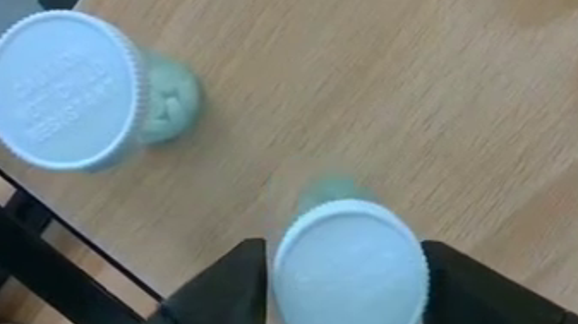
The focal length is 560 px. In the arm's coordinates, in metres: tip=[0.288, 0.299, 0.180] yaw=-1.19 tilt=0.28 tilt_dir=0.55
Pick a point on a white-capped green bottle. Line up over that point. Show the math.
White-capped green bottle: pixel (350, 275)
Spot straight below the gripper: (353, 267)
Gap right in the picture: about -0.002 m
Gap up in the picture: about 0.003 m
Picture right, in the arm's axes = (cos(yaw), sin(yaw)) = (cos(-1.19), sin(-1.19)) = (0.372, -0.928)
Picture up, in the arm's axes = (-sin(yaw), cos(yaw)) = (0.928, 0.372)
Move = gap right * picture right + gap up * picture up = -0.002 * (0.372, -0.928) + 0.003 * (0.928, 0.372) = (0.002, 0.003) m
Goal = tip + move = (0.288, 0.299) + (0.002, 0.003) = (0.290, 0.302) m
Length of the move = sqrt(0.002^2 + 0.003^2) = 0.004 m
Lined up to begin with (within 0.02 m)? 0.004 < 0.02, so yes
